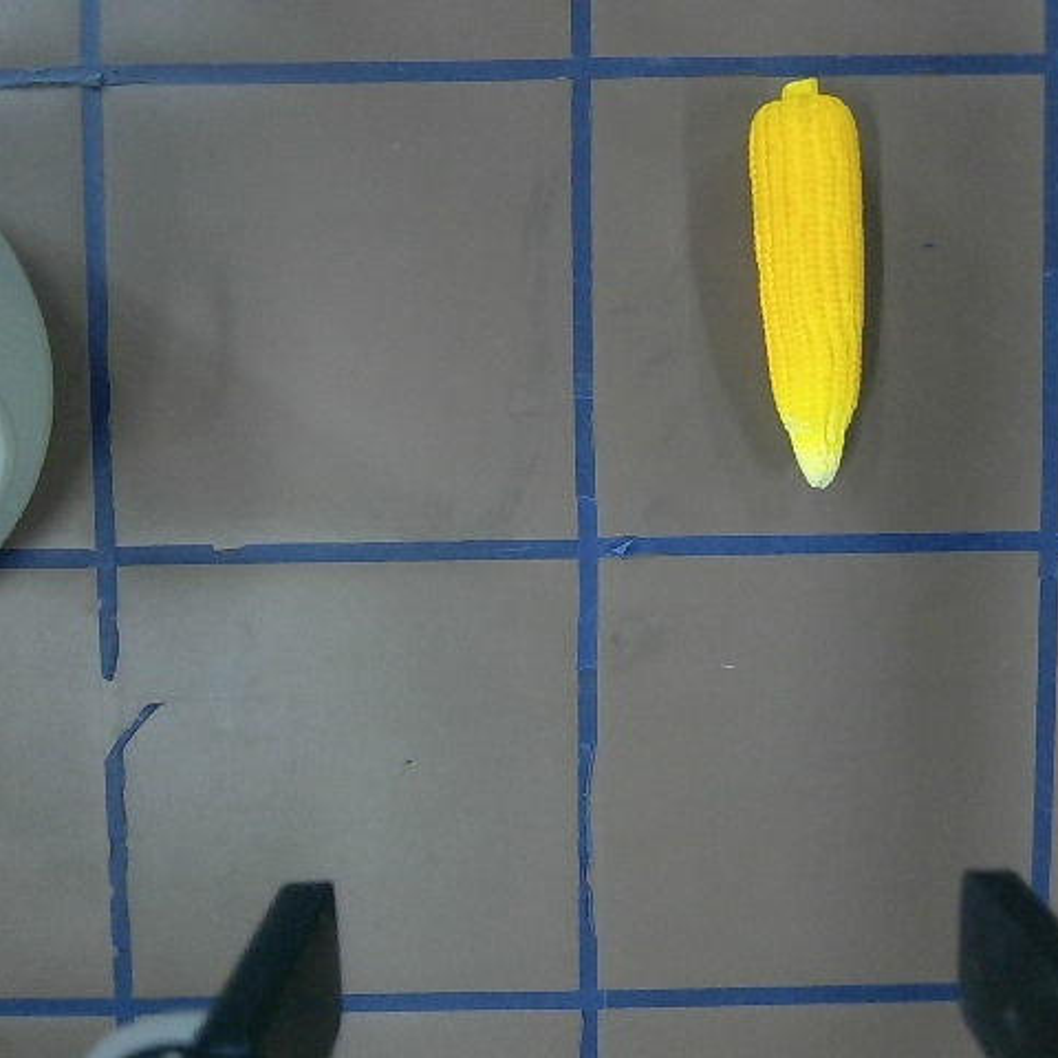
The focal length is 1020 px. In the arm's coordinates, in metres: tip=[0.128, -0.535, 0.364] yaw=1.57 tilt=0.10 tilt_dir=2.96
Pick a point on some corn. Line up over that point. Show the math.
Corn: pixel (805, 274)
Going straight down, the gripper lands at: (584, 642)
Gap right in the picture ≈ 0.105 m
Gap up in the picture ≈ 0.174 m
Picture right, in the arm's axes = (cos(yaw), sin(yaw)) = (cos(1.57), sin(1.57)) = (0.001, 1.000)
Picture up, in the arm's axes = (-sin(yaw), cos(yaw)) = (-1.000, 0.001)
Move = gap right × picture right + gap up × picture up = 0.105 × (0.001, 1.000) + 0.174 × (-1.000, 0.001) = (-0.174, 0.105) m
Goal = tip + move = (0.128, -0.535) + (-0.174, 0.105) = (-0.046, -0.430) m
Length of the move = √((-0.174)² + 0.105²) = 0.203 m
Already lined up (within 0.02 m)? 0.203 ≥ 0.02, so no
